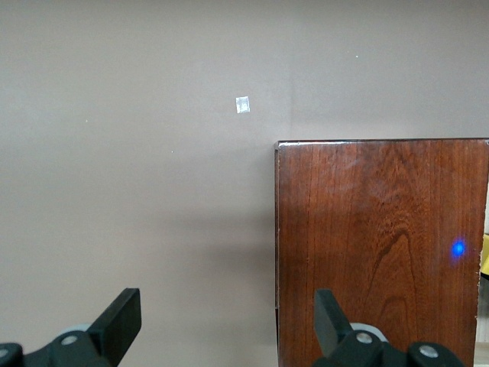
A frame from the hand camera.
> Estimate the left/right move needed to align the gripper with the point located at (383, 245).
right 18.3 cm
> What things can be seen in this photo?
A brown wood-grained panel, a plain grey surface with a small pale square on it, two black gripper fingers, a blue spot of light and a bit of something yellow at the right edge.
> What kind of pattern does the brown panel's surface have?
Wood grain
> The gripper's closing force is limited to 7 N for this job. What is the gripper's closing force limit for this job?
7 N
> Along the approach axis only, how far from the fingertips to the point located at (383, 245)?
about 20.8 cm
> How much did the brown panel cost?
The photo can't show what the panel cost, so I can't tell.
